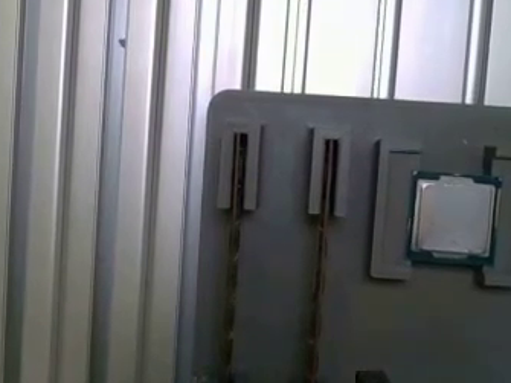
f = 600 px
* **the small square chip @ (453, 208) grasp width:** 34 millimeters
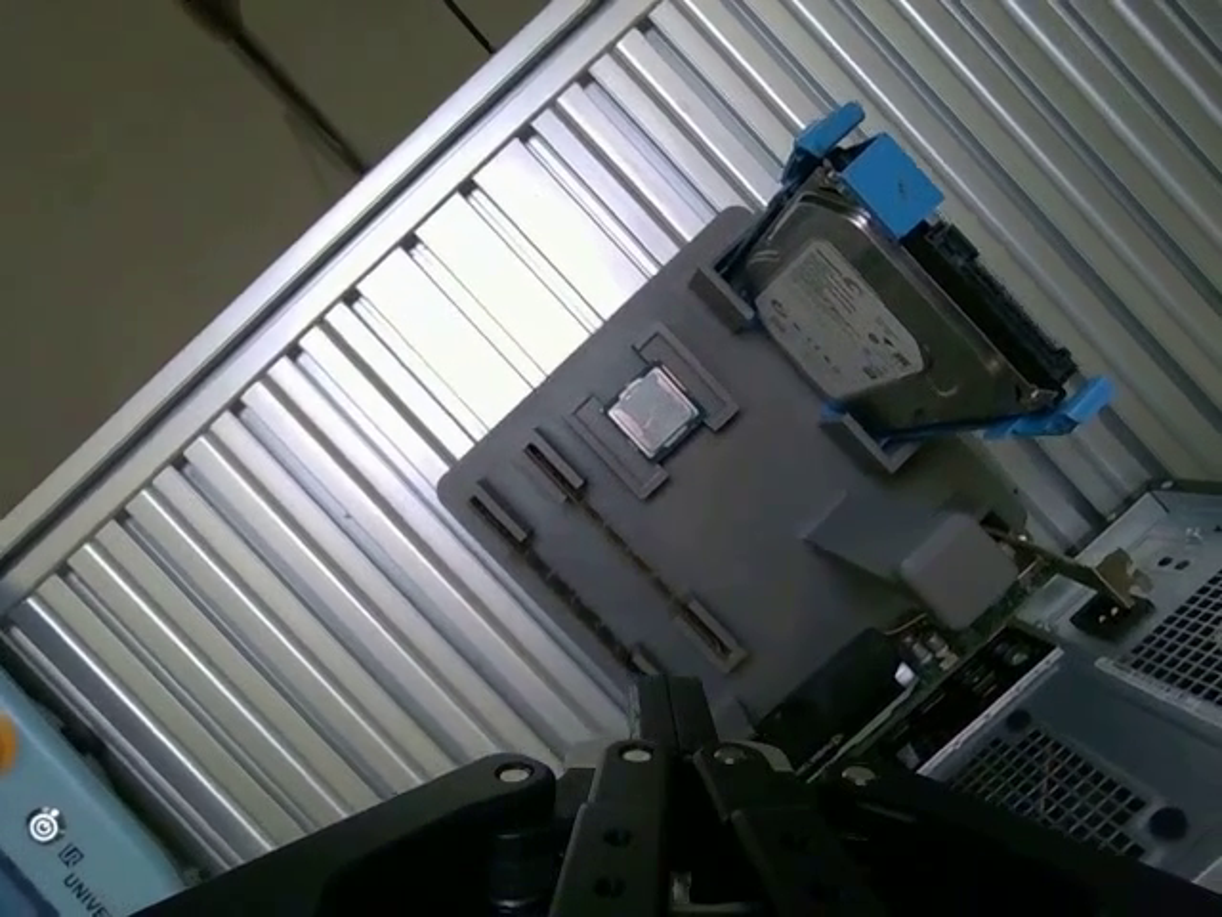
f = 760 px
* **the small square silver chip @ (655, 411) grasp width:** 35 millimeters
